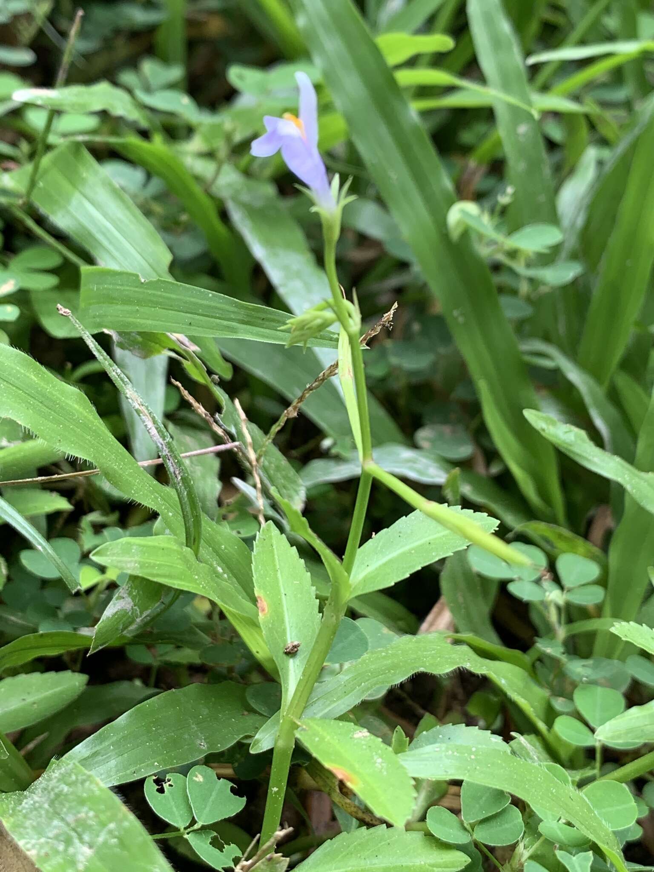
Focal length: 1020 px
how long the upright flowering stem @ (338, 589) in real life I'd put the upright flowering stem @ (338, 589) at 61 mm.
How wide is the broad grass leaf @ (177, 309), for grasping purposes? Probably around 6 mm.
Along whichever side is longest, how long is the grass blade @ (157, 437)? 29 mm, roughly.
